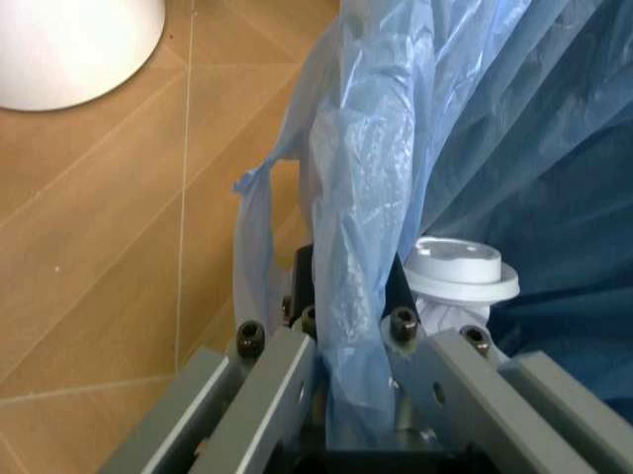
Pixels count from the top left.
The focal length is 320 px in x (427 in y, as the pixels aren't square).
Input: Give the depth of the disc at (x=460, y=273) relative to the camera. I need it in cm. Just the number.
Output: 20.9
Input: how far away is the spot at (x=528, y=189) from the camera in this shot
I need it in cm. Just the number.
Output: 20.6
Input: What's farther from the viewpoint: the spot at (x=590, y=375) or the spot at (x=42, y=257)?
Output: spot at (x=42, y=257)
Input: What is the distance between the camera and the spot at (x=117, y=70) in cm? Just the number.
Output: 51.2
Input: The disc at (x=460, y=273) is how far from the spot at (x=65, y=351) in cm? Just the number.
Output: 44.4
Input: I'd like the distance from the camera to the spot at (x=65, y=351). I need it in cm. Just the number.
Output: 38.9
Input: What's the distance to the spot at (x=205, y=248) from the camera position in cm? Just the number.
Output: 45.3
